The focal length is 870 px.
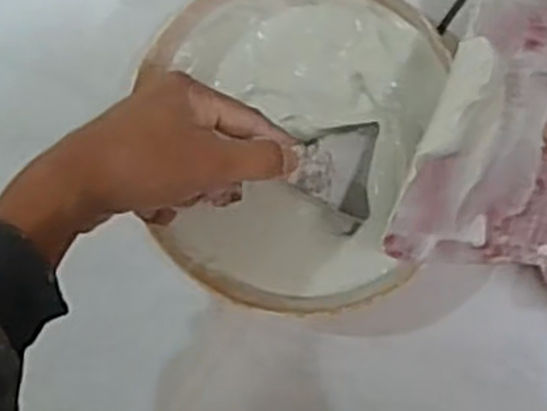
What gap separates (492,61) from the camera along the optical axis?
44.1cm

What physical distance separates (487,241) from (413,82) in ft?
0.380

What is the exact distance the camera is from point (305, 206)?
0.526 metres

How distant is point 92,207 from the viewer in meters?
0.427

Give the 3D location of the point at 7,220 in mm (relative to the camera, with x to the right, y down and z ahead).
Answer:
(-118, 6, 399)

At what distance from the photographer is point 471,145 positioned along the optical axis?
1.454ft

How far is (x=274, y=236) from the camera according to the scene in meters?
0.533

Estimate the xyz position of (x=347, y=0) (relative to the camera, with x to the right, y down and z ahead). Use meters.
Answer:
(0.047, -0.128, 0.535)

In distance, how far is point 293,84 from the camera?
544mm

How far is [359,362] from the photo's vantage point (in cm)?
54.0

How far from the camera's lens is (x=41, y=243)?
0.406 m

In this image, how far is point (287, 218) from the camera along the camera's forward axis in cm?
53.0

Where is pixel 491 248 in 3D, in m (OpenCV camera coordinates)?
(0.114, 0.022, 0.450)
